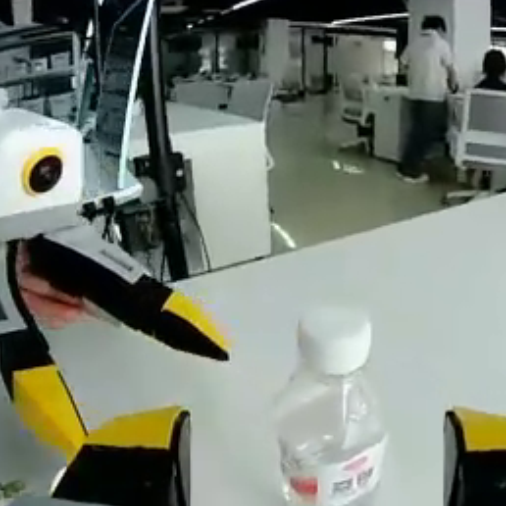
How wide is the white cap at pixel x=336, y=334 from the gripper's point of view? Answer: Roughly 1.2 inches
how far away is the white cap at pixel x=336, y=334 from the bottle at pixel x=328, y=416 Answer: Roughly 1.7 inches
